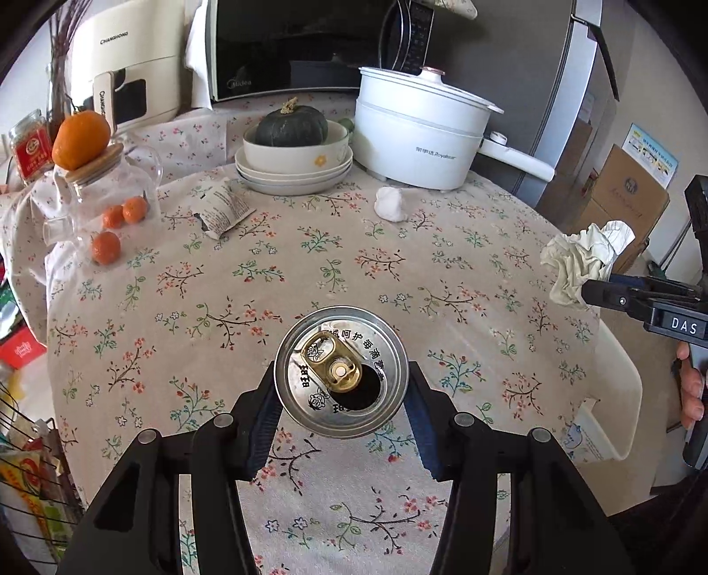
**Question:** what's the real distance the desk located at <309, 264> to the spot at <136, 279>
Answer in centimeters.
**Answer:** 19.3

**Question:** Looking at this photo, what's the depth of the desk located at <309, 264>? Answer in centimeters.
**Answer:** 26.9

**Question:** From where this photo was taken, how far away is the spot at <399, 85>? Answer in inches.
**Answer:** 10.9

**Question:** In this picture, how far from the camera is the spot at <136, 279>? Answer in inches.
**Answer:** 8.9

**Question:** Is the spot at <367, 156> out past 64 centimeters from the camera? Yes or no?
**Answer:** no

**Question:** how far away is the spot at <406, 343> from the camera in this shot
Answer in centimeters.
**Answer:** 22.6

